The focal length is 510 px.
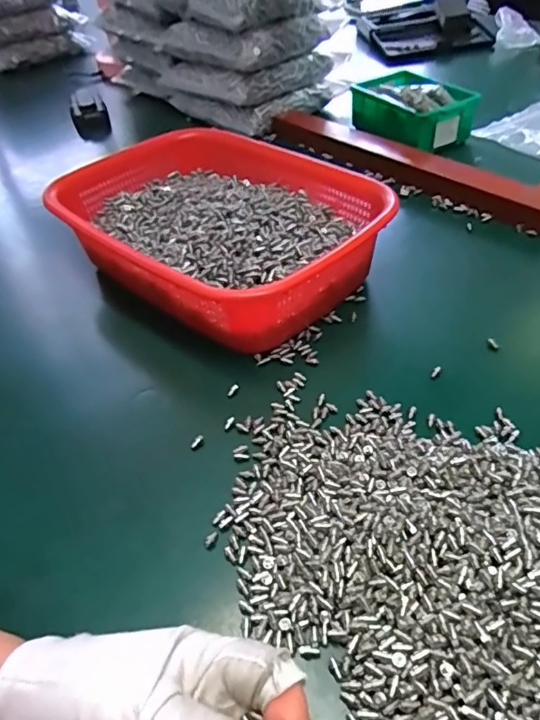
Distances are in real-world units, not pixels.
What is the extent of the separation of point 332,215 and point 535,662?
38.6 cm

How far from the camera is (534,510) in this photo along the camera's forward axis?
269mm

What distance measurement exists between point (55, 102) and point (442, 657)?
3.886 feet

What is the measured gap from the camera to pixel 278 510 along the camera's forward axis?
291mm

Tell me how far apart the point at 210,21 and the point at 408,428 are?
610 mm

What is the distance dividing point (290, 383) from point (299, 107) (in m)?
0.55

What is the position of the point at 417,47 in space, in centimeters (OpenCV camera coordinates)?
(26.5, -55.0, 95.0)

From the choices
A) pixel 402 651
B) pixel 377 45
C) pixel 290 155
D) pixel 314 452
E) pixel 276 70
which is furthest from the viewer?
pixel 377 45

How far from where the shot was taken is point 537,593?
234 millimetres

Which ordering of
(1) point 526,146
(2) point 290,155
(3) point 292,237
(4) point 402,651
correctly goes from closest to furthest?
1. (4) point 402,651
2. (3) point 292,237
3. (2) point 290,155
4. (1) point 526,146

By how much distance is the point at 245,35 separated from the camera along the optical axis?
2.201 ft

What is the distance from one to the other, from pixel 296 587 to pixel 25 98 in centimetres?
115.9

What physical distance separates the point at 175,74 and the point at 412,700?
831 millimetres

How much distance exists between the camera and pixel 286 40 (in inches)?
27.71

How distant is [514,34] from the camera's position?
0.94 m

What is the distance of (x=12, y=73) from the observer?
40.95 inches

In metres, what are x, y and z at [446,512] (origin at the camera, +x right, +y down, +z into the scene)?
(0.100, 0.087, 0.275)

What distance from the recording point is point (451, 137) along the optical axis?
64.8 cm

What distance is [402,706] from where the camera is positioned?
21.2 centimetres

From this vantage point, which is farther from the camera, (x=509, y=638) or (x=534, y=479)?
(x=534, y=479)

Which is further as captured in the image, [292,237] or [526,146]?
[526,146]

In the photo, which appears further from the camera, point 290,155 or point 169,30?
point 169,30

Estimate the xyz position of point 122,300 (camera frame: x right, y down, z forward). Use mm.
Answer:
(-135, -52, 480)
